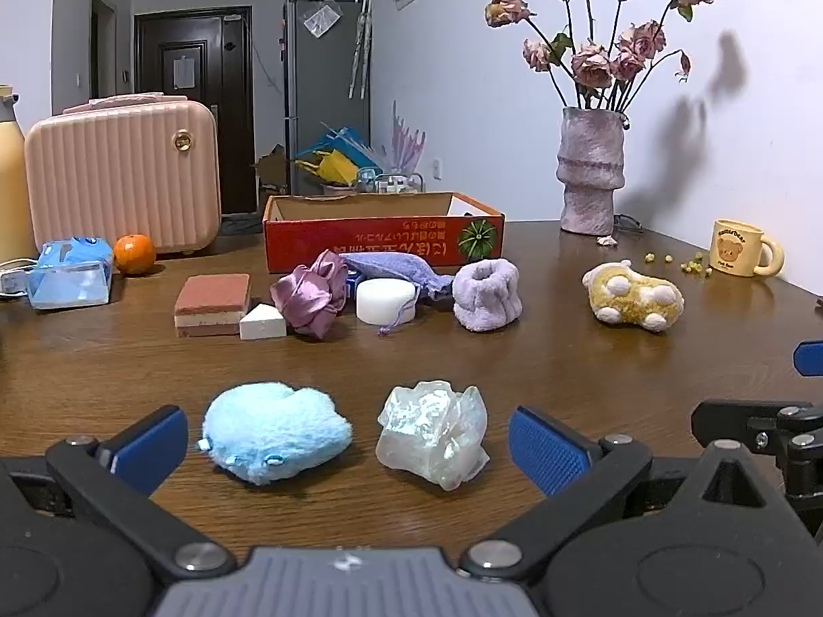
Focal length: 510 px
**Question:** Give me the range from the camera to the blue plush located at (276, 430). [inches] Roughly is fine. Number only.
**Answer:** 11

**Question:** Depth estimate for the iridescent scrunchie, please. [inches] Roughly is fine. Number only.
**Answer:** 10

**Question:** Is the blue plush located at (276, 430) small enough across to fit a 2.4 inches opening?
**Answer:** no

**Question:** What depth would a depth sensor at the camera report for the mug in inches? Roughly is fine. Number only.
**Answer:** 24

